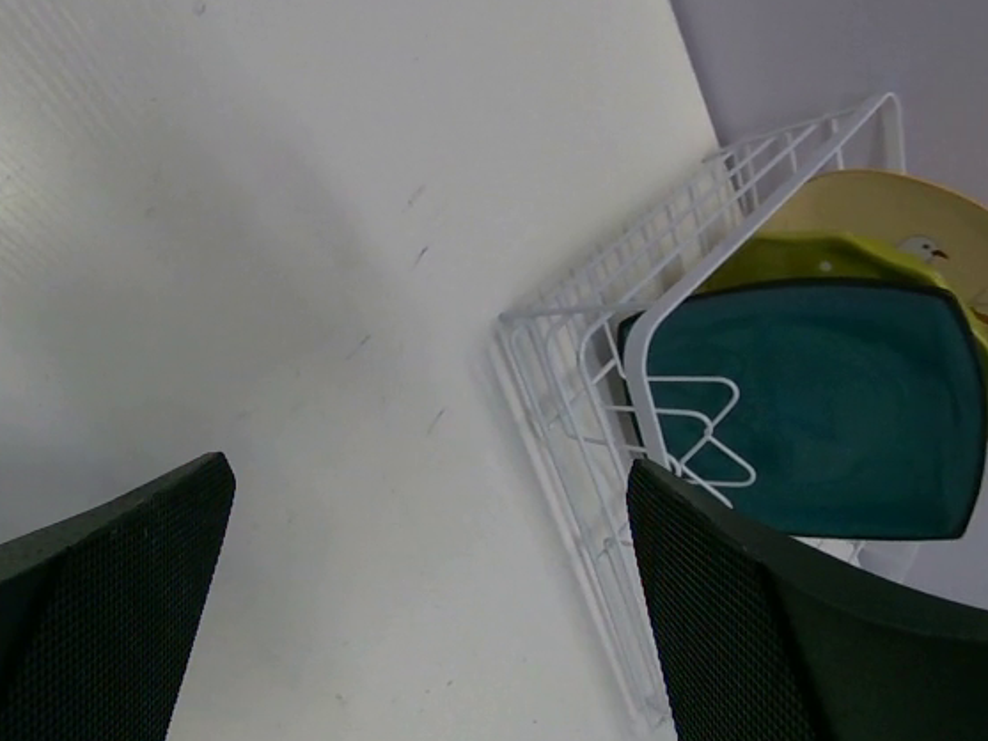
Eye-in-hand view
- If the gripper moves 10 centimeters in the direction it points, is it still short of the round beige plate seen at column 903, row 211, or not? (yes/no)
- yes
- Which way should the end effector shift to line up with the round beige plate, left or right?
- right
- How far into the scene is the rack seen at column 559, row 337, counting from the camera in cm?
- 42.4 centimeters
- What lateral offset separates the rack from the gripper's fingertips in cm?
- 6.8 centimeters right
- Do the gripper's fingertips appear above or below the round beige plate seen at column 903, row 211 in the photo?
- below
